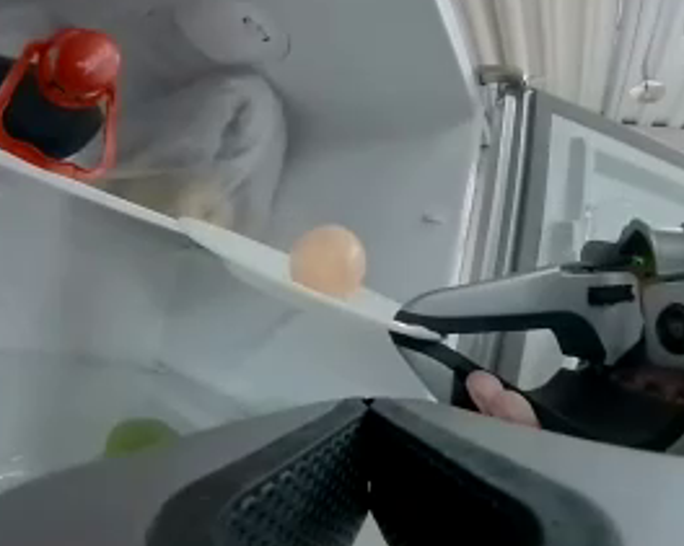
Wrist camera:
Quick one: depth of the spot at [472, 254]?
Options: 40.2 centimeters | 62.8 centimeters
40.2 centimeters

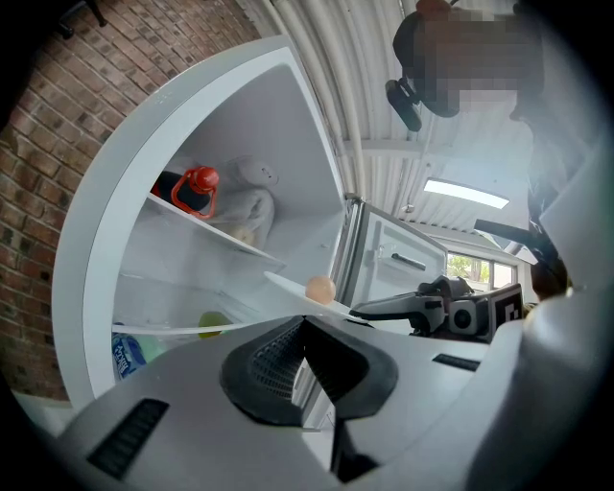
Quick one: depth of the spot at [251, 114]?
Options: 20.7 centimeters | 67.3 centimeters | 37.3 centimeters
20.7 centimeters

